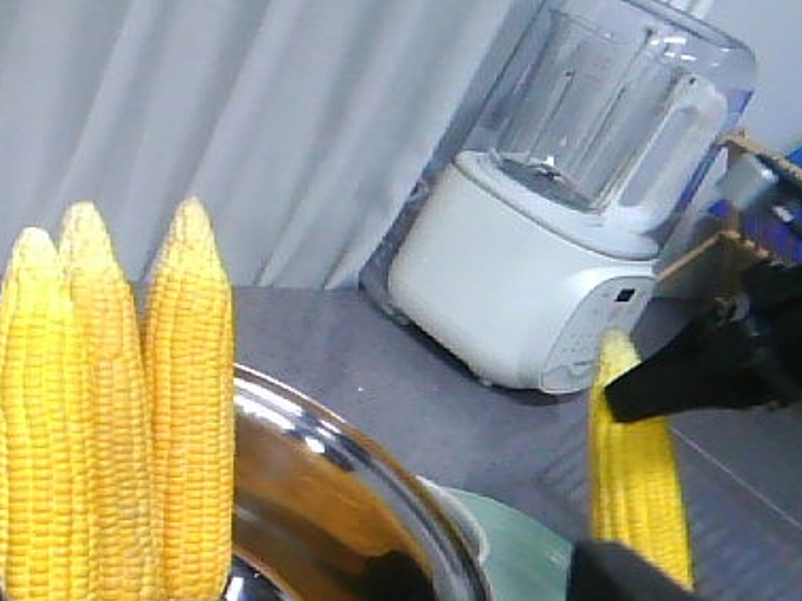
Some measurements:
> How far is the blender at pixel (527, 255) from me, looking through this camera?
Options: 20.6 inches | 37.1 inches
37.1 inches
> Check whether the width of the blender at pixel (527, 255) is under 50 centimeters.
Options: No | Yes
Yes
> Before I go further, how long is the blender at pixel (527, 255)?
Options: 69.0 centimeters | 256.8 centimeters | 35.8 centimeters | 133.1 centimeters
35.8 centimeters
